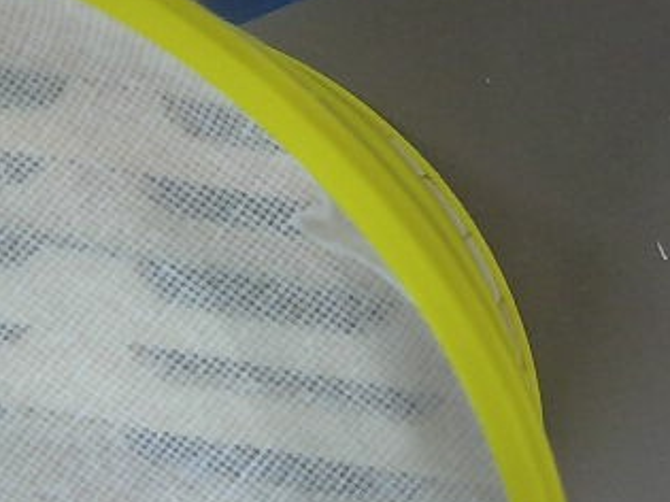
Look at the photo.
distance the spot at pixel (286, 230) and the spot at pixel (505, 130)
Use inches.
Best guess: 4.2 in.
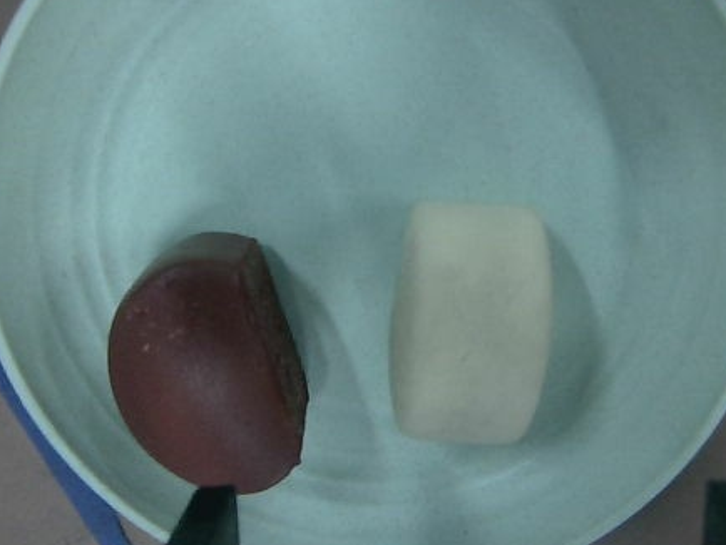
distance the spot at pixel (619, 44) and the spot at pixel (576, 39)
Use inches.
Best guess: 0.4 in.
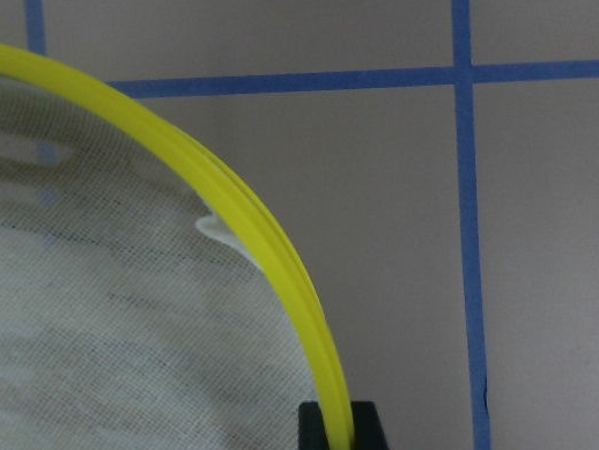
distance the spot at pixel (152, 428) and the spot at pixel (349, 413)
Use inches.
Best guess: 2.5 in.
